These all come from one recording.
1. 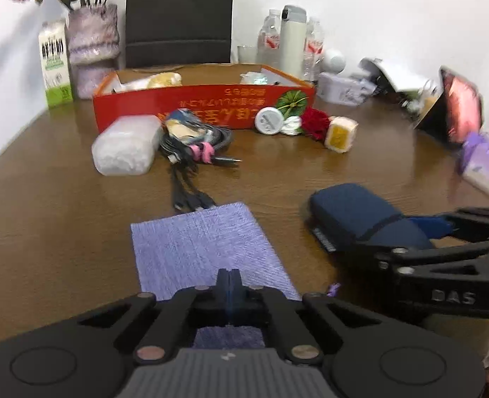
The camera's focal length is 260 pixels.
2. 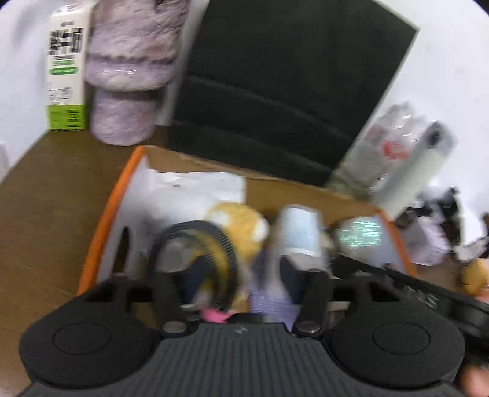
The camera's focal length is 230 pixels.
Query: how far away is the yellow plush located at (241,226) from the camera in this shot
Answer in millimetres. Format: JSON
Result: {"value_mm": 189}
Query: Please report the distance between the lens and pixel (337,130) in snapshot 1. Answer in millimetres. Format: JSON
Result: {"value_mm": 335}
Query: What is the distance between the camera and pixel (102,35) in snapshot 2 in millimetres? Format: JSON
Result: {"value_mm": 171}
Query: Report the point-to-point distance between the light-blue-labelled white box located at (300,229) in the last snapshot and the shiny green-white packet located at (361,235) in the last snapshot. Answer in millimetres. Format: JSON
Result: {"value_mm": 117}
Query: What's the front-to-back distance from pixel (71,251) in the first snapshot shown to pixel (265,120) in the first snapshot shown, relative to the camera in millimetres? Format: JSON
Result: {"value_mm": 184}
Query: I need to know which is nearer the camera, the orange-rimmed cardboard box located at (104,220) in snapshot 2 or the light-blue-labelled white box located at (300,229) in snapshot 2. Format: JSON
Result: {"value": "orange-rimmed cardboard box"}
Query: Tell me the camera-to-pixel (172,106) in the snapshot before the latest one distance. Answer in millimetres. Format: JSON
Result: {"value_mm": 322}
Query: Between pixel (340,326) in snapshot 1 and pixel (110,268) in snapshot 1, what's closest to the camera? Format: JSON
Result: {"value": "pixel (340,326) in snapshot 1"}
